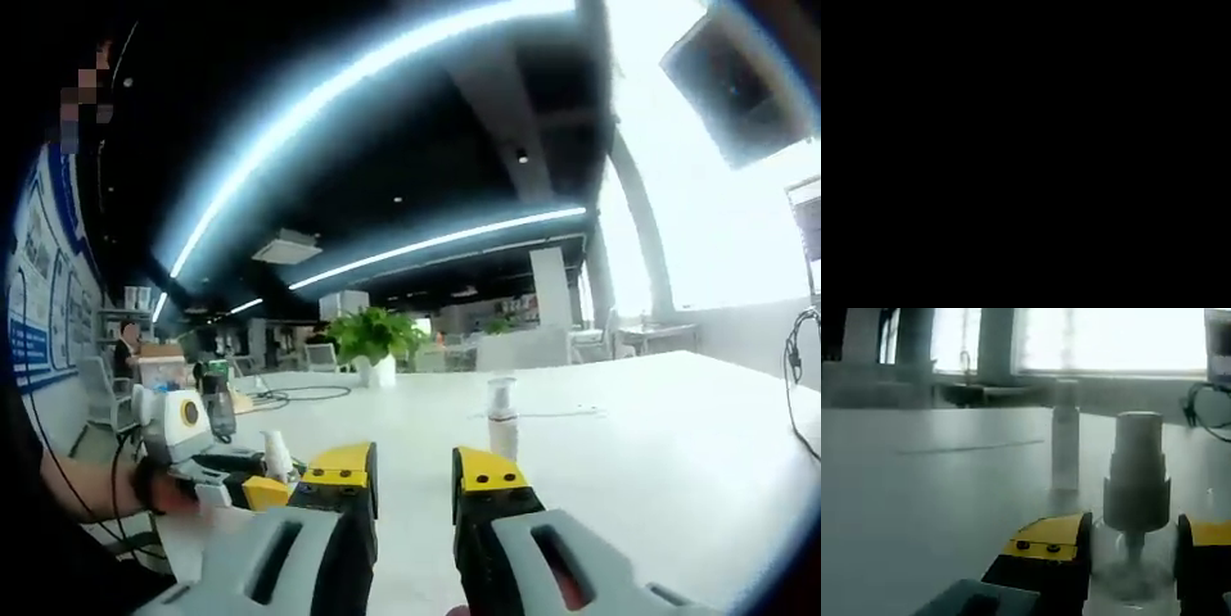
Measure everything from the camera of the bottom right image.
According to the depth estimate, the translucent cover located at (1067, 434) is 0.31 meters from the camera.
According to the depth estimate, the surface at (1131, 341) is 1.41 meters from the camera.
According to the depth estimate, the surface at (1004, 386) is 2.44 meters from the camera.
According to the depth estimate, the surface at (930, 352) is 4.18 meters from the camera.
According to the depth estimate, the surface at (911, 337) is 4.68 meters from the camera.
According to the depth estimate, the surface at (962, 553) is 0.21 meters from the camera.
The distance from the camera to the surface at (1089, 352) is 1.66 meters.
